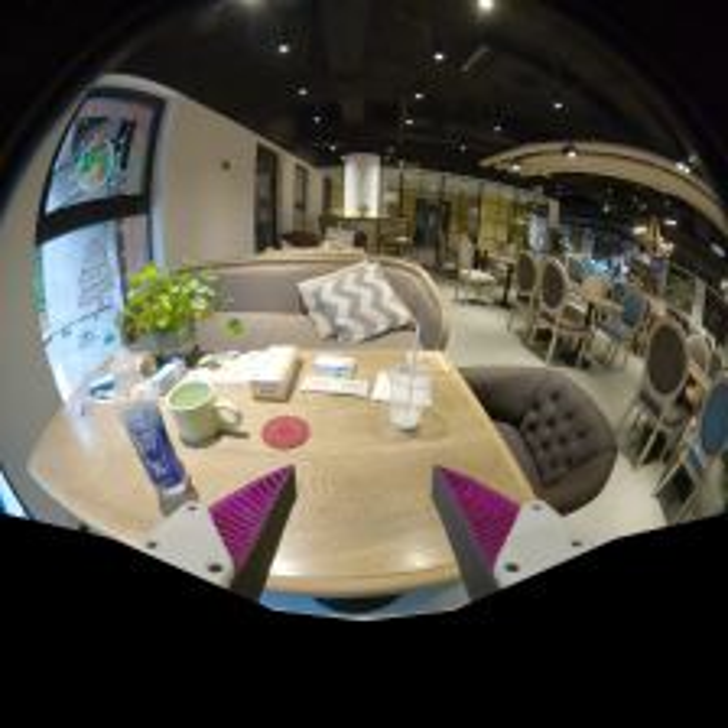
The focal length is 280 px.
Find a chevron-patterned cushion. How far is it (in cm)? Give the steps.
Pixel: (359, 303)
Edges: (329, 320), (391, 293)
Size in the image = sqrt((391 - 329)^2 + (320 - 293)^2) = 68 px
Physical size: about 35.5 cm
Depth = focal length * physical size / size in the image = 280 * 35.5 / 68 = 146.2 cm
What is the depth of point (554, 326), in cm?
220.6
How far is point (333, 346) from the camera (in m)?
1.33
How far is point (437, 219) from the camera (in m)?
5.78
